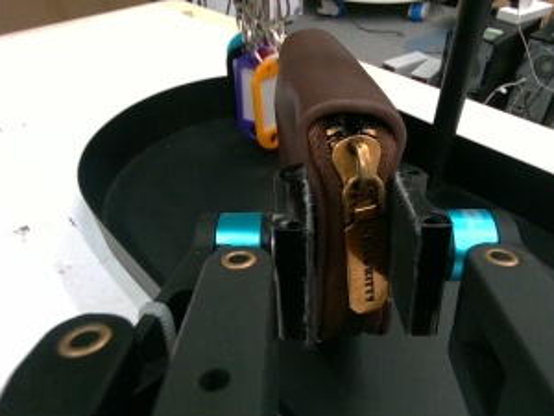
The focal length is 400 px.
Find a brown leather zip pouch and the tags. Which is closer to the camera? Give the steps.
Brown leather zip pouch: at (337, 119), depth ≈ 10.4 cm
Tags: at (259, 87), depth ≈ 20.1 cm
Comparison: 10.4 < 20.1
Answer: brown leather zip pouch
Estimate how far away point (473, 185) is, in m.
0.207
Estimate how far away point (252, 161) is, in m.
0.237
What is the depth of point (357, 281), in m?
0.106
